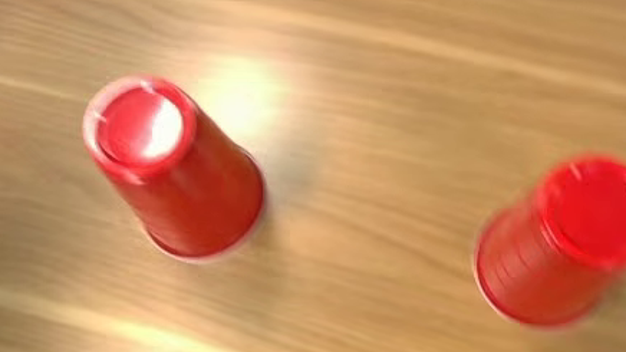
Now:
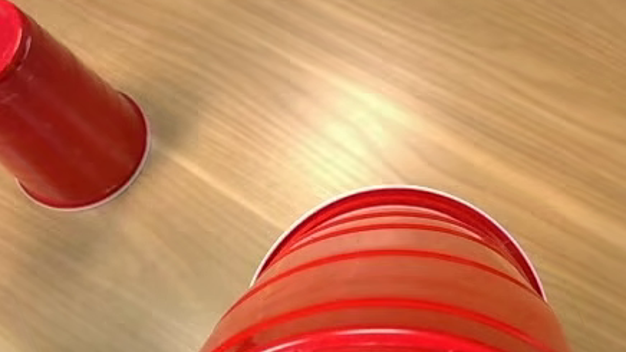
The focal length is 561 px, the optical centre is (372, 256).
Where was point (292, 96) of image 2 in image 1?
[63, 1]
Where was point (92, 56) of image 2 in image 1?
out of view
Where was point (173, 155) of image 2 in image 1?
out of view
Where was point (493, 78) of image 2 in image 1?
out of view
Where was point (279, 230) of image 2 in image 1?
[80, 102]
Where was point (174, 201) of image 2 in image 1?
out of view
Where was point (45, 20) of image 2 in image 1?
out of view
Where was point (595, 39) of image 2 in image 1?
out of view
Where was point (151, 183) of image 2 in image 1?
out of view
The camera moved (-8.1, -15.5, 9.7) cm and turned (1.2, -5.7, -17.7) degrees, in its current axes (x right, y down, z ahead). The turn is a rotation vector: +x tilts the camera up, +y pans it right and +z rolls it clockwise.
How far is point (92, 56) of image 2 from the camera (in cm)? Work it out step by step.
Same point in image 1: out of view, so can't triangulate
Estimated depth ≈ 41.1 cm
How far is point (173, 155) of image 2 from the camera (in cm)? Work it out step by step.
Same point in image 1: out of view, so can't triangulate
Estimated depth ≈ 38.5 cm
